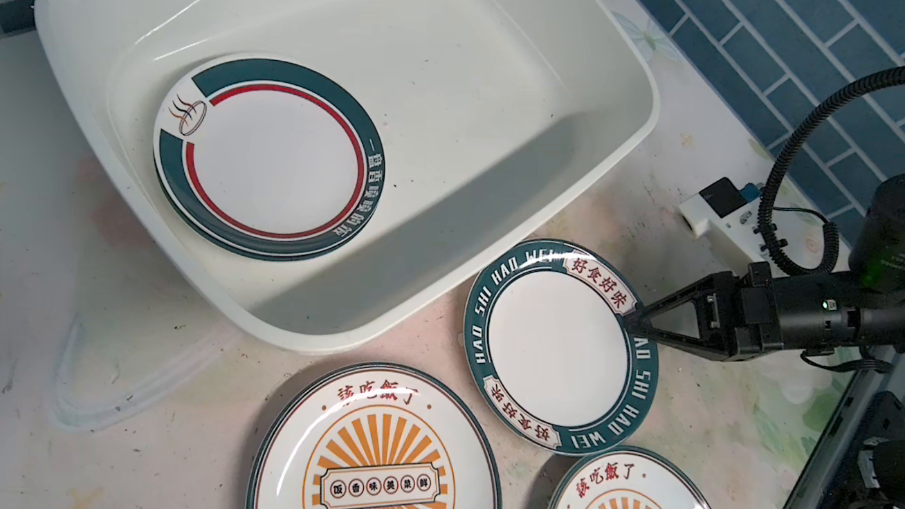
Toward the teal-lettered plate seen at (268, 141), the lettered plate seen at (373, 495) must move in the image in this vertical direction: up.
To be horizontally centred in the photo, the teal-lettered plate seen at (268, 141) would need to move right.
